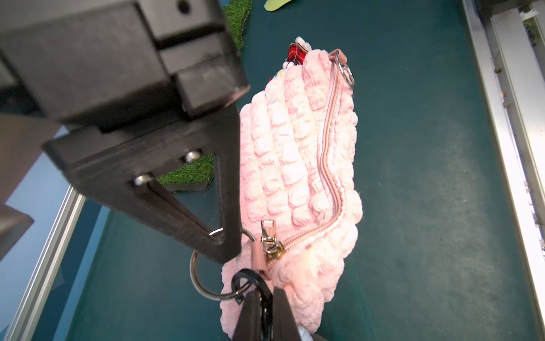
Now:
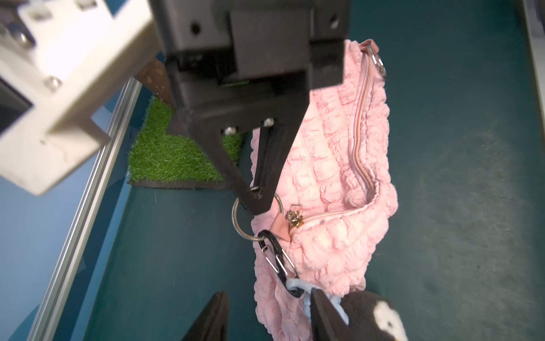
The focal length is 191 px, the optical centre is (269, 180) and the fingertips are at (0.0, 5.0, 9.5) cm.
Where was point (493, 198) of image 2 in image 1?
[450, 173]
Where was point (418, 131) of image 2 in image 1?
[383, 119]
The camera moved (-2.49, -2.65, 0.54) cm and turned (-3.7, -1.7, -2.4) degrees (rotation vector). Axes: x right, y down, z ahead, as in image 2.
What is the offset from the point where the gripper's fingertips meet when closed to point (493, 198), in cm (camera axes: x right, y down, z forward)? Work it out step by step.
Same point in image 1: (450, 173)
Lens distortion: small
Without the rotation = (450, 173) rotated by (3.7, 1.7, 2.4) degrees = (462, 168)
Disparity in x = 462 - 493 = -31 px
Pixels from centre = 462 - 269 = 193 px
Depth = (focal length * move right - pixels from centre * move ahead) / disparity = (191 * (-2.49) - 193 * 0.54) / (-31) = (-475.59 - 104.22) / (-31) = -579.81 / (-31) = 18.7 cm
Right of the camera: about 22.1 cm
Down from the camera: about 1.6 cm
Offset = (right, down, depth) - fingertips = (22.1, 1.6, 18.7) - (0.0, 5.0, 9.5) = (22.1, -3.4, 9.2) cm
Between the fingers? no
